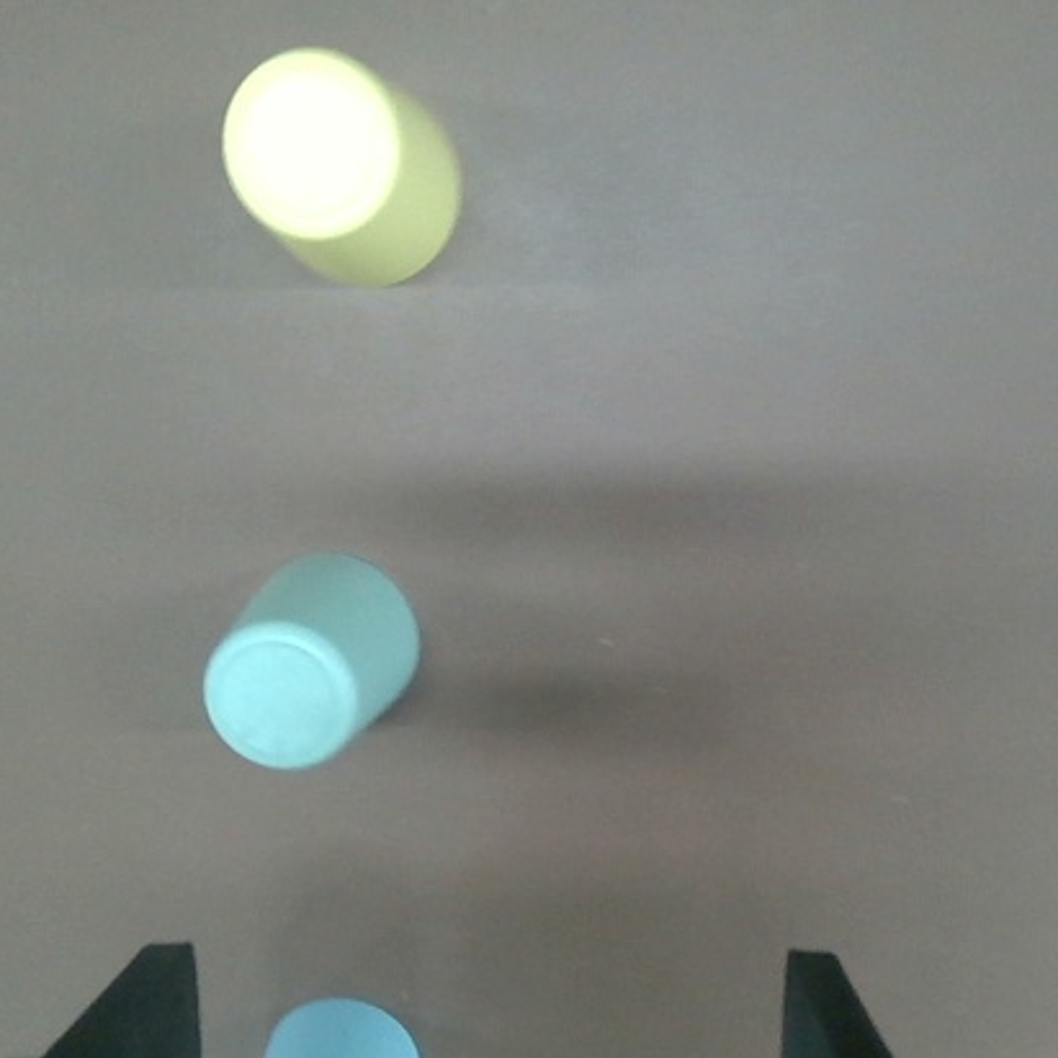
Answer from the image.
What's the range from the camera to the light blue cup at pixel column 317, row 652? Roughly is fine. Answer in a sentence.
The light blue cup at pixel column 317, row 652 appears at a camera distance of 35 centimeters.
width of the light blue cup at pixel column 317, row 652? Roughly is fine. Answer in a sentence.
The light blue cup at pixel column 317, row 652 is approximately 6 centimeters in width.
